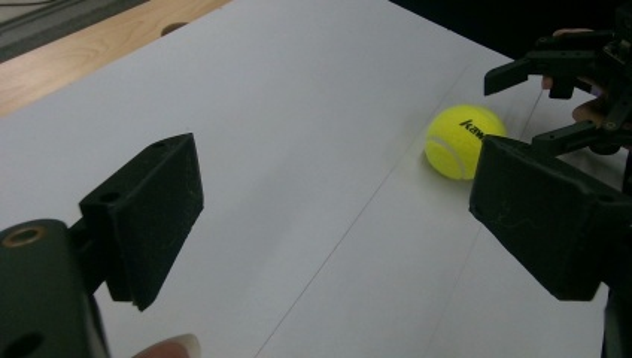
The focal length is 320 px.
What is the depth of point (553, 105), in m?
0.391
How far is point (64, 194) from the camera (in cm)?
24.8
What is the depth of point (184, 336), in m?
0.204
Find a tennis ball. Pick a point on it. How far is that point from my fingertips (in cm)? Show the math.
Where the fingertips would meet: at (330, 165), depth ≈ 10.8 cm
Tennis ball: at (459, 127), depth ≈ 26.5 cm
Ahead = object depth - fingertip depth = 26.5 - 10.8 = 15.7 cm
Right of the fingertips ≈ 11.4 cm
Down from the fingertips ≈ -3.8 cm
Distance = sqrt(ahead^2 + right^2 + down^2) = sqrt(15.7^2 + 11.4^2 + (-3.8)^2) = 19.8 cm
